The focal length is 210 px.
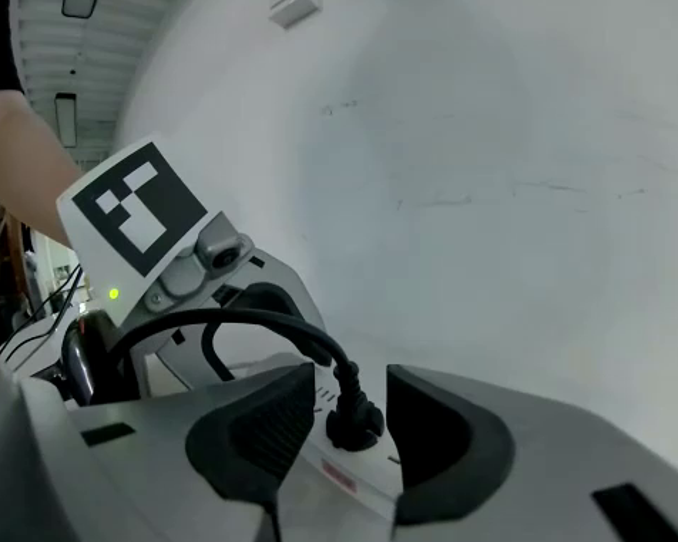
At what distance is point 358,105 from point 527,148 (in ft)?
0.722

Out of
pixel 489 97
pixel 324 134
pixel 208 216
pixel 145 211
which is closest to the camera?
pixel 145 211

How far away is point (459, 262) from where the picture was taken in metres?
0.235

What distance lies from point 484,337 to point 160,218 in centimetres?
33.5

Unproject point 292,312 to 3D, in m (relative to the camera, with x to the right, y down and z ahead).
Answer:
(-0.038, 0.034, 0.175)

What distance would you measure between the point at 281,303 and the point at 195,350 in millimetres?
73

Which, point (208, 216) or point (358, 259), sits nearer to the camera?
point (208, 216)

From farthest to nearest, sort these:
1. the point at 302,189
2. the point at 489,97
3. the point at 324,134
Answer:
the point at 302,189 → the point at 324,134 → the point at 489,97

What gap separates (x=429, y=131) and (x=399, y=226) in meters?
0.124

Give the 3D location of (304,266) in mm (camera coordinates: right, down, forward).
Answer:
(-60, -7, 367)

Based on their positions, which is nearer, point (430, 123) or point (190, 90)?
point (430, 123)

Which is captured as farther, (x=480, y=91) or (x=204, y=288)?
(x=480, y=91)

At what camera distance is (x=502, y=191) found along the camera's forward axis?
19.1cm

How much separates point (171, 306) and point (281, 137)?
1.099 feet

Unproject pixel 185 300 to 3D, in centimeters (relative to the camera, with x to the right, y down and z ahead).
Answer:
(-9.7, 2.0, 12.0)

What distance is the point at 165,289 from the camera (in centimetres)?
10.9

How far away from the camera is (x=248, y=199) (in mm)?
408

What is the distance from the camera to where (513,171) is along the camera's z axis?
179mm

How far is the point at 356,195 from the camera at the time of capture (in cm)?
28.4

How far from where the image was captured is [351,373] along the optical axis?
0.106 metres

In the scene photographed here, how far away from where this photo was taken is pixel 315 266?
0.352m

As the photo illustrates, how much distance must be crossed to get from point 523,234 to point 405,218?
0.140 m

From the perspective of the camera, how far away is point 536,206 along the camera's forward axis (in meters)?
0.175
